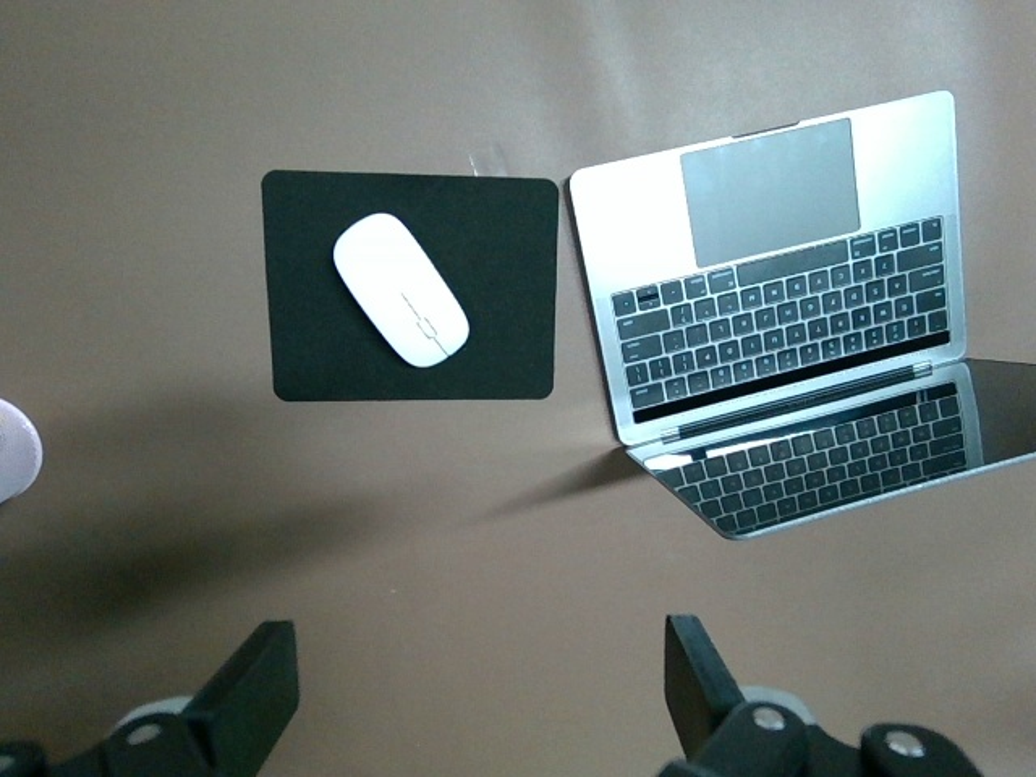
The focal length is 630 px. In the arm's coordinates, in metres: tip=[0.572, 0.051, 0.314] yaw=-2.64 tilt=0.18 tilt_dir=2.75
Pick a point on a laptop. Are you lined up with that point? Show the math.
Laptop: pixel (774, 274)
Going straight down, the gripper lands at: (462, 385)
Error right in the picture ≈ 0.241 m
Error up in the picture ≈ 0.076 m
Picture right, in the arm's axes = (cos(yaw), sin(yaw)) = (cos(-2.64), sin(-2.64)) = (-0.877, -0.481)
Picture up, in the arm's axes = (-sin(yaw), cos(yaw)) = (0.481, -0.877)
Move = error right × picture right + error up × picture up = 0.241 × (-0.877, -0.481) + 0.076 × (0.481, -0.877) = (-0.175, -0.183) m
New position = tip + move = (0.572, 0.051) + (-0.175, -0.183) = (0.397, -0.132) m
Length of the move = √((-0.175)² + (-0.183)²) = 0.253 m
Lined up (within 0.02 m)? 0.253 ≥ 0.02, so no
